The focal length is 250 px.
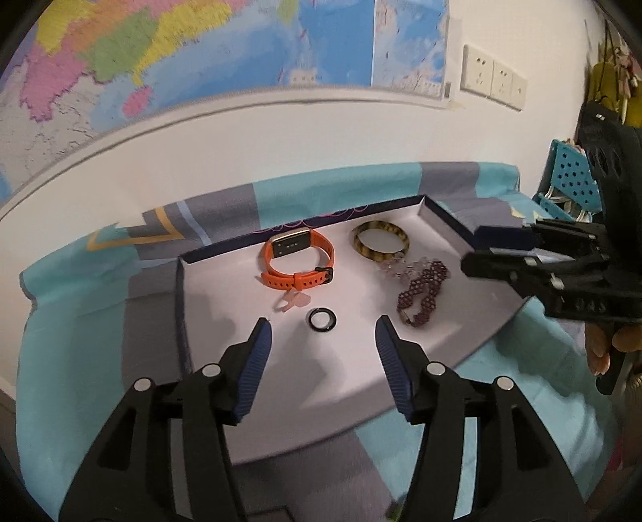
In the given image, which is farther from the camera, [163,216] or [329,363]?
[163,216]

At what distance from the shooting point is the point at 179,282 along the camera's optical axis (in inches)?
7.41

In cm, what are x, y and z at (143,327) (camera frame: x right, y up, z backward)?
(-16.6, -6.3, -17.7)

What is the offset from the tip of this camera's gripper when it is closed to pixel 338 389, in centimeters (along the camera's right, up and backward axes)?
(1.2, -5.6, -2.5)

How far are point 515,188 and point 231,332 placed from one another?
677 mm

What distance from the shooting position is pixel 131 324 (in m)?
0.177

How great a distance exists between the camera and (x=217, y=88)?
0.196 m

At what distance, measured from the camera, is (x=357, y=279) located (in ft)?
0.750

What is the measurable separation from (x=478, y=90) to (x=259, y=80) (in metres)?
0.371

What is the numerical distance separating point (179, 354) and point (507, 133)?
0.672 meters

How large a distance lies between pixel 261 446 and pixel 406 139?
39.4cm

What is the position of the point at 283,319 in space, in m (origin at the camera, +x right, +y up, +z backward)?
(-0.032, -0.049, -0.196)

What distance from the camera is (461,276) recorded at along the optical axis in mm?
234

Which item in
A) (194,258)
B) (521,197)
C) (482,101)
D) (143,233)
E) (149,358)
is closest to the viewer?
(149,358)

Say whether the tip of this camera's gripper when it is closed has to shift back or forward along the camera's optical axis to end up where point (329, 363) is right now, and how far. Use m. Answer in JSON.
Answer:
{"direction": "forward", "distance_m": 0.039}

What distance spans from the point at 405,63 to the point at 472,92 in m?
0.163

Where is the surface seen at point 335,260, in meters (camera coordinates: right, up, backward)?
(0.013, -0.002, -0.245)

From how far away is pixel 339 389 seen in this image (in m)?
0.156

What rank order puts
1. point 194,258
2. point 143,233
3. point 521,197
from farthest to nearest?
point 521,197, point 143,233, point 194,258

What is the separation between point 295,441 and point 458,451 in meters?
0.100

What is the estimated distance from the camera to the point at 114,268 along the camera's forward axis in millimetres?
236

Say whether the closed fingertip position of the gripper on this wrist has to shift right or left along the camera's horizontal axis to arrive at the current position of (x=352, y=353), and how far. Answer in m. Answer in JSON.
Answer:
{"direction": "right", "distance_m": 0.022}

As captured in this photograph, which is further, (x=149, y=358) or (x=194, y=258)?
(x=194, y=258)

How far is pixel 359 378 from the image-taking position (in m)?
0.162

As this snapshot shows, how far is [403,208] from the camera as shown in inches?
11.54

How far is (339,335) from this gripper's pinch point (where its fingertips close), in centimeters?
6.3

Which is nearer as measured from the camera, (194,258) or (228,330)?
(228,330)
